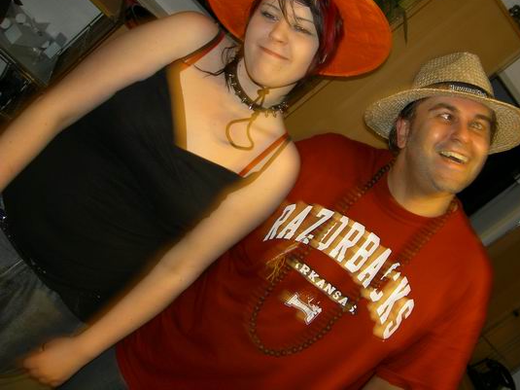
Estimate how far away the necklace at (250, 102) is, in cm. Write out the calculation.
Opposite edges: (228, 67), (282, 112)
Physical size ≈ 12.4 cm
Apparent size = sqrt((282 - 228)^2 + (112 - 67)^2) = 70 px
Focal length ≈ 700 px
Depth = focal length * physical size / apparent size = 700 * 12.4 / 70 = 124.0 cm
